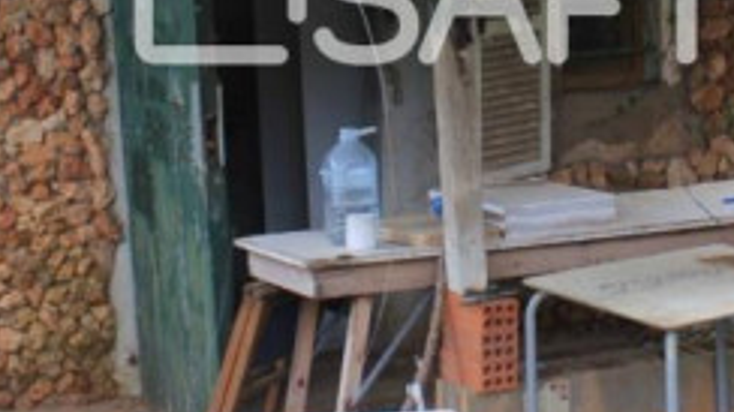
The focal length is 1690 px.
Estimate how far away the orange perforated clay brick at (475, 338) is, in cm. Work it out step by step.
Edge pixels: (480, 294), (480, 395)
Physical size: about 34.5 cm
Size in the image = 395 - 294 = 101 px
Depth = focal length * physical size / size in the image = 1690 * 34.5 / 101 = 577.3 cm
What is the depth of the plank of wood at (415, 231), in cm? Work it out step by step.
Edge pixels: (381, 228), (443, 232)
Physical size: about 22.1 cm
Size in the image = sqrt((443 - 381)^2 + (232 - 228)^2) = 62 px
Depth = focal length * physical size / size in the image = 1690 * 22.1 / 62 = 602.4 cm
